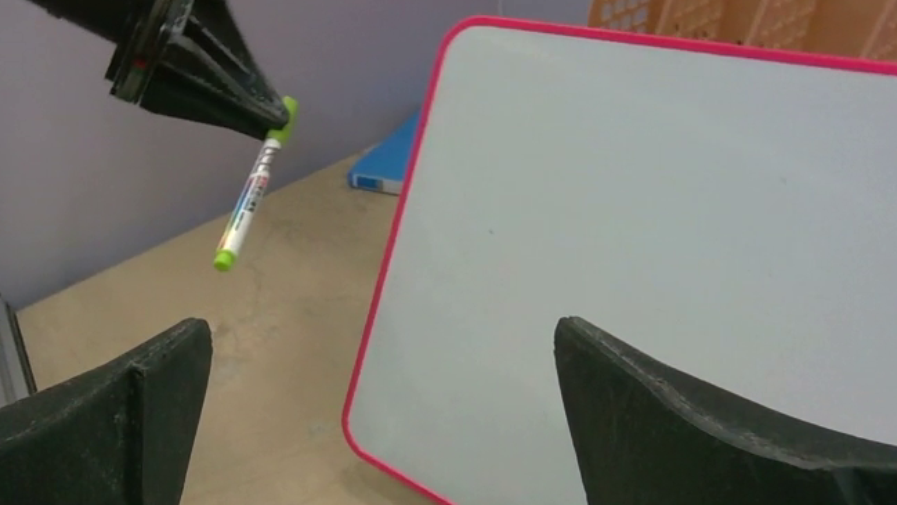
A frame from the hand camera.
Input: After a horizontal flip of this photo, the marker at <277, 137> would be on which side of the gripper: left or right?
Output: right
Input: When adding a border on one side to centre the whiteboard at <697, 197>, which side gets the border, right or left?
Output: right
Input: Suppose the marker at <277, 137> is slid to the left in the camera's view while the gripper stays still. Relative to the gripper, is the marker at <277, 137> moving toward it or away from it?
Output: away from it
